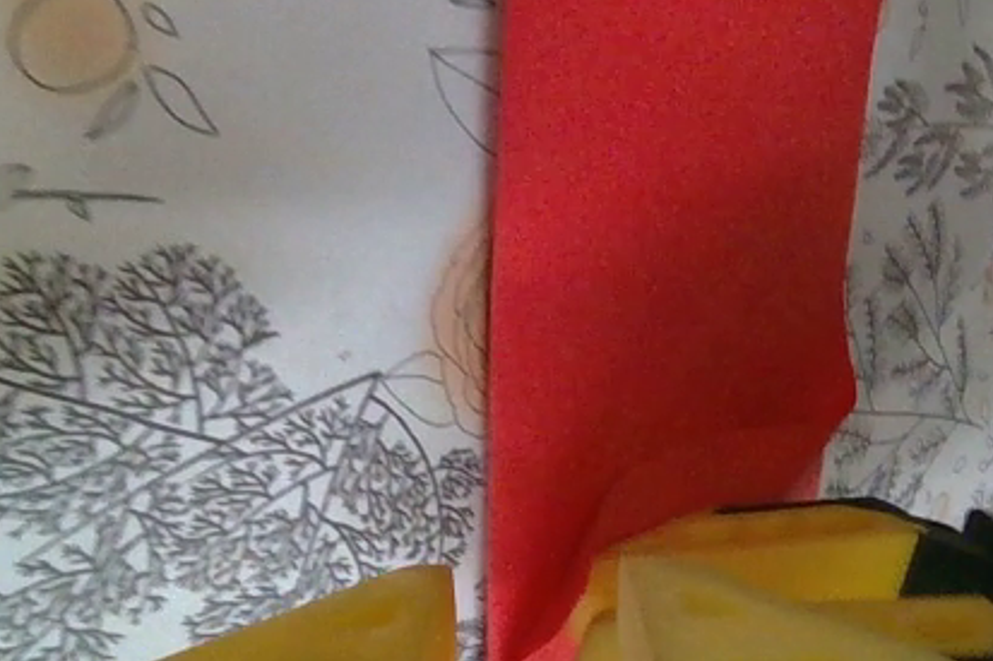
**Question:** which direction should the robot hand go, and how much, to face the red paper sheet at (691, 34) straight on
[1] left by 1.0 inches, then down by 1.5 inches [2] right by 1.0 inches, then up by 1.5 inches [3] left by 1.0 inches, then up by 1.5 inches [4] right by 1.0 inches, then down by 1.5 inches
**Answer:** [2]

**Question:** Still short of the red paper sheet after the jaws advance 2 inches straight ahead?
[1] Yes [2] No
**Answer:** [1]

